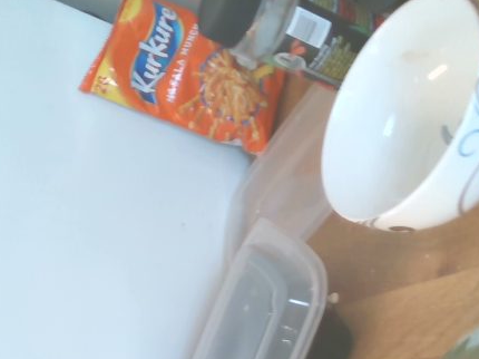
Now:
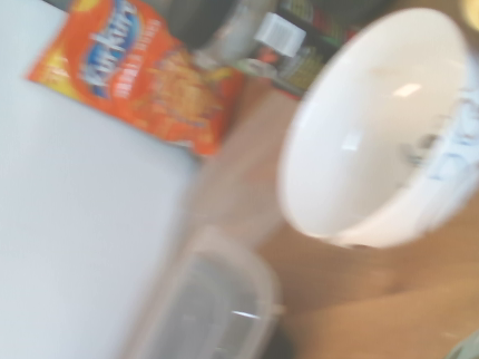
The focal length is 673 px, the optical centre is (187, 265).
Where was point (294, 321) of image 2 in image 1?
[348, 308]
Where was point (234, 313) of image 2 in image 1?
[290, 302]
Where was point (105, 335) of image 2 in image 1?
[171, 330]
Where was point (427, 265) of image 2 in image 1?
[473, 245]
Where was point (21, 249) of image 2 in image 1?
[89, 251]
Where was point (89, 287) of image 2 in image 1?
[154, 285]
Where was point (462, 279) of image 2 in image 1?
out of view
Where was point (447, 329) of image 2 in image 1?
out of view
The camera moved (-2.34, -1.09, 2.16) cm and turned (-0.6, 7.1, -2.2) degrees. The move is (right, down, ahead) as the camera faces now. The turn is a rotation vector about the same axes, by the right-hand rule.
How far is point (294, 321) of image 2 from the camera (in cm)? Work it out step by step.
In image 1: (348, 308)
Lens distortion: small
Without the rotation = (348, 308) rotated by (0.6, -7.1, 2.2) degrees = (260, 305)
Parallax in x = 260 - 294 = -34 px
Pixels from centre = 260 - 187 = 73 px
Depth = (focal length · move right - pixels from centre · move ahead) / parallax = (673 · (-2.34) - 73 · 2.16) / (-34) = (-1574.82 - 157.68) / (-34) = -1732.5 / (-34) = 51.0 cm
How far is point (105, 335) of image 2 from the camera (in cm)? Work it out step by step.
In image 1: (171, 330)
Lens distortion: small
Without the rotation = (171, 330) rotated by (0.6, -7.1, 2.2) degrees = (85, 321)
Parallax in x = 85 - 105 = -20 px
Pixels from centre = 85 - 187 = -102 px
Depth = (focal length · move right - pixels from centre · move ahead) / parallax = (673 · (-2.34) - (-102) · 2.16) / (-20) = (-1574.82 - (-220.32)) / (-20) = -1354.5 / (-20) = 67.7 cm
